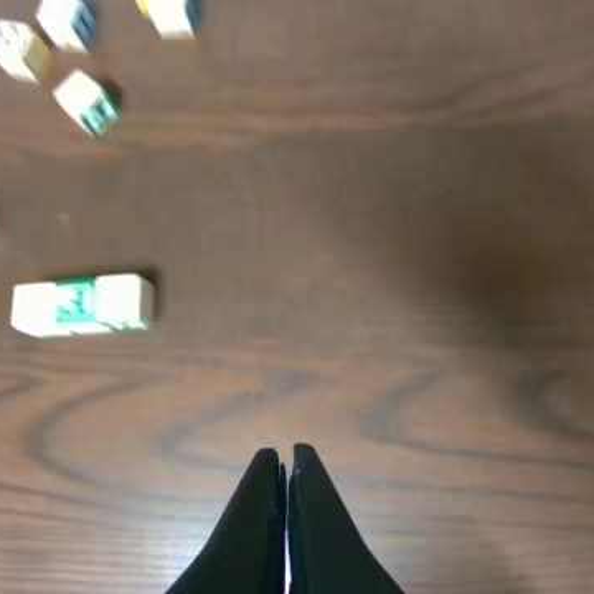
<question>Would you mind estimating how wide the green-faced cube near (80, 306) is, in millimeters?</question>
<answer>37mm</answer>
